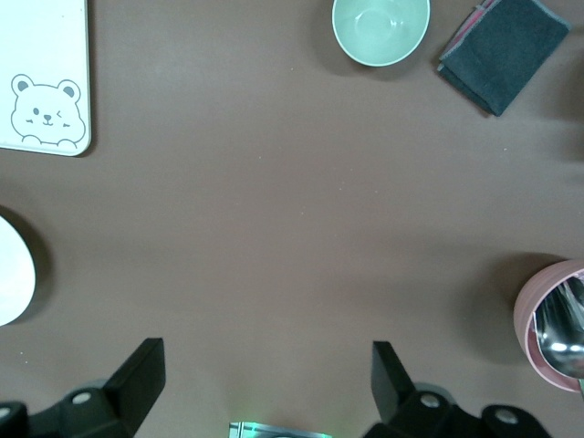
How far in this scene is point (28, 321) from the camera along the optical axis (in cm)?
62.3

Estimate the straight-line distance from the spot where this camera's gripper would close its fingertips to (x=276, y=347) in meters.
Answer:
0.475

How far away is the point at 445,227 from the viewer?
1.798ft

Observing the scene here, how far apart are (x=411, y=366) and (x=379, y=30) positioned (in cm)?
53.5

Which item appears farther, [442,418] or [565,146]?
[565,146]

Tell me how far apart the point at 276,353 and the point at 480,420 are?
549 mm

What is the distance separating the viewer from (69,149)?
0.544 meters

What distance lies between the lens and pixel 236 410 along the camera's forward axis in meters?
0.646

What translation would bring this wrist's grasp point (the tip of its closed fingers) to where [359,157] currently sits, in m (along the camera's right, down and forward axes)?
(0.109, -0.154, 0.366)

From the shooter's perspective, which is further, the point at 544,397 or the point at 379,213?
the point at 544,397

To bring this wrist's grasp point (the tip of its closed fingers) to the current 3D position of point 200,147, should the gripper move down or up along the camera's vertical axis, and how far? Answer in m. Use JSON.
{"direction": "up", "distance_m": 0.171}

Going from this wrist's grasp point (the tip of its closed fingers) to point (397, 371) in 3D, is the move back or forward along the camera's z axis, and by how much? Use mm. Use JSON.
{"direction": "back", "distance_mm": 43}

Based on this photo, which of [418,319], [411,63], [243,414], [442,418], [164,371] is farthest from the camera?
[243,414]

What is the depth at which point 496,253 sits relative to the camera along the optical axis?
554 millimetres

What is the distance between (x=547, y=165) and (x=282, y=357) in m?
0.518

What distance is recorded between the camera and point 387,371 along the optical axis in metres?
0.123

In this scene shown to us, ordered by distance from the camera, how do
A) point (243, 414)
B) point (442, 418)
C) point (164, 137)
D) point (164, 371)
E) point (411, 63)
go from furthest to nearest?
1. point (243, 414)
2. point (164, 137)
3. point (411, 63)
4. point (164, 371)
5. point (442, 418)

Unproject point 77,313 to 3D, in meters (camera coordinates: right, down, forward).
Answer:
(-0.381, 0.163, 0.615)

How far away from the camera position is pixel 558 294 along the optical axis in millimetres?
505

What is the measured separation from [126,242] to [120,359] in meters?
0.226

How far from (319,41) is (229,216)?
11.42 inches

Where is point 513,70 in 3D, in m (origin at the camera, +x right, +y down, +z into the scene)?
(0.300, -0.205, 0.478)

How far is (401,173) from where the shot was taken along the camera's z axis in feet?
1.746

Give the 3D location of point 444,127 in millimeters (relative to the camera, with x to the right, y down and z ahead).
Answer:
(220, -136, 514)

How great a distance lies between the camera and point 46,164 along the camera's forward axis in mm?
555

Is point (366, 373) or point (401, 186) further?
point (366, 373)

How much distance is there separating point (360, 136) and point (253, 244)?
0.236 metres
